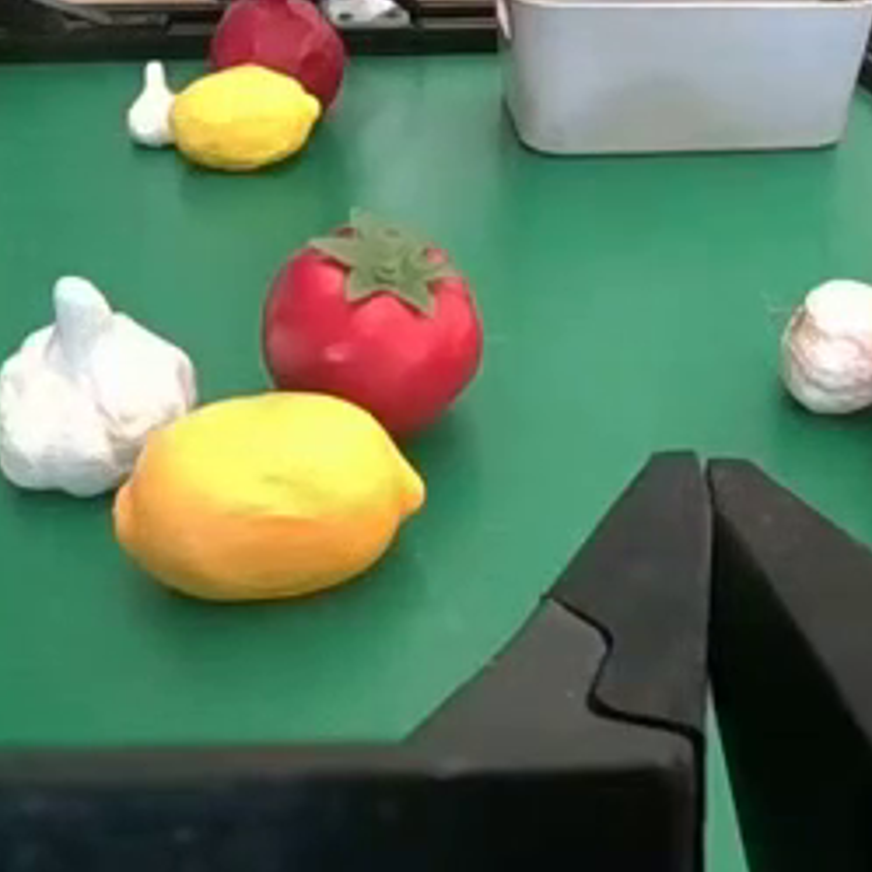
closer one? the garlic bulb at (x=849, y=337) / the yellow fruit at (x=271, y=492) It's the yellow fruit.
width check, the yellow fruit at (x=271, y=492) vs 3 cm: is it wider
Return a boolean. true
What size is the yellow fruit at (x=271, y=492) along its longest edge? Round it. 8 cm or so.
